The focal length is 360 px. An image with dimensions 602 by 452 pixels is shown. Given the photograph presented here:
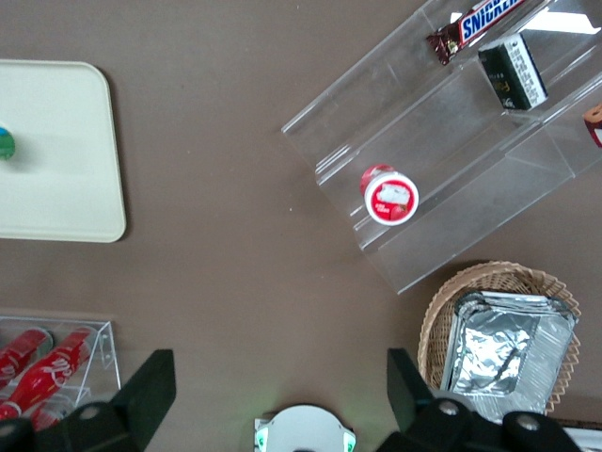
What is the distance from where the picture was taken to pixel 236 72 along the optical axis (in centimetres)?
50.6

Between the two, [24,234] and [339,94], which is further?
[24,234]

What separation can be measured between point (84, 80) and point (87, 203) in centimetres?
18.5

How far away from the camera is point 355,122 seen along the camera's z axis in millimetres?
521

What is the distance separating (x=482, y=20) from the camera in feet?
1.413

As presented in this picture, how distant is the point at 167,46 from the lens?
49.8cm

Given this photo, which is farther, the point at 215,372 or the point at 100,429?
the point at 215,372

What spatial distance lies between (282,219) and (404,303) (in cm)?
24.9

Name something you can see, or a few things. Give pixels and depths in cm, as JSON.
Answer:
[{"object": "tray", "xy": [66, 151], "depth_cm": 54.6}, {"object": "gum", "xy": [5, 144], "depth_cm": 52.9}]

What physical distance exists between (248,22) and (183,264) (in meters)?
0.379

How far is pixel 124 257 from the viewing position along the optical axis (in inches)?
23.67

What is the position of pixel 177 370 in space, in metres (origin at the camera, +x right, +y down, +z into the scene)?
(-0.238, 0.267, 0.669)

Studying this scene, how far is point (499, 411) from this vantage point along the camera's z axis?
0.605 m

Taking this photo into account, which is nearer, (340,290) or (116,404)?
(116,404)

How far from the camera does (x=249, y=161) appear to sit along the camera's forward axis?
21.43 inches

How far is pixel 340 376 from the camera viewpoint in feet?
2.165

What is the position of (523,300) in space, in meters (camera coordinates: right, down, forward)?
(0.317, 0.108, 0.523)

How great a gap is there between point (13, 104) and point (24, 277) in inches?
11.34
